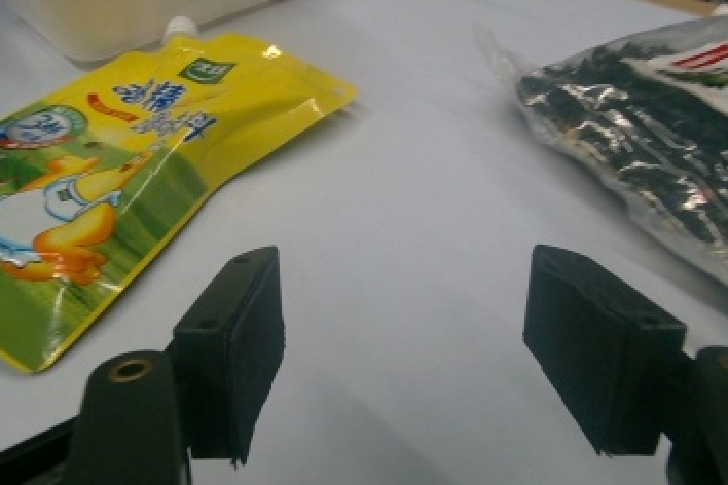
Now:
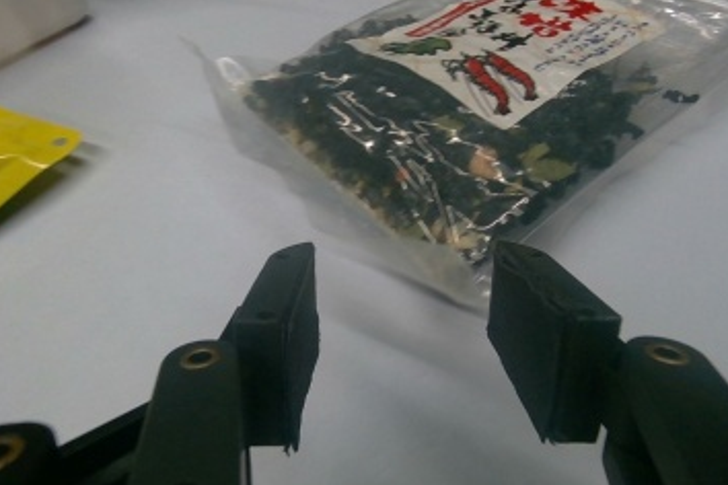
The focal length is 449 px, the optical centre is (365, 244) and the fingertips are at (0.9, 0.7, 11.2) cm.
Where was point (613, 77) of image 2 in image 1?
out of view
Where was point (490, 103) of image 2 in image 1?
out of view
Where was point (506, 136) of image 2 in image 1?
out of view
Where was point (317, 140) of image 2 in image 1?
[599, 145]
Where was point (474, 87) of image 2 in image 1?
out of view
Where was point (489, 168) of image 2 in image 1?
out of view
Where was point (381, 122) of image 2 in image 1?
[678, 142]
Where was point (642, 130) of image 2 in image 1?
out of view
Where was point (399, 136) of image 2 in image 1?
[701, 159]
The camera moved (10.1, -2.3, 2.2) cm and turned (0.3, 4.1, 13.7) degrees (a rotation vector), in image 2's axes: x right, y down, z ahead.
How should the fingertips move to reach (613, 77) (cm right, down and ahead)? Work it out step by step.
Same point in image 1: out of view, so can't triangulate
Estimated depth ≈ 18.4 cm
Right of the camera = (x − centre x) × depth ÷ focal length = (613 − 365) × 18.4 ÷ 449 = 10.2 cm
Down from the camera = (y − centre y) × depth ÷ focal length = (77 − 244) × 18.4 ÷ 449 = -6.8 cm
From the fingertips = (right, down, depth) − fingertips = (10.2, -6.8, 18.4) − (0.9, 0.7, 11.2) = (9.3, -7.5, 7.2) cm
Would the fingertips close on that exact spot? no
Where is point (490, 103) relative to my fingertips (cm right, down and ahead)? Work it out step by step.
Same point in image 1: out of view, so can't triangulate
Estimated depth ≈ 17.7 cm
Right of the camera = (x − centre x) × depth ÷ focal length = (490 − 365) × 17.7 ÷ 449 = 4.9 cm
Down from the camera = (y − centre y) × depth ÷ focal length = (103 − 244) × 17.7 ÷ 449 = -5.6 cm
From the fingertips = (right, down, depth) − fingertips = (4.9, -5.6, 17.7) − (0.9, 0.7, 11.2) = (4.0, -6.3, 6.5) cm
Would the fingertips close on that exact spot? no
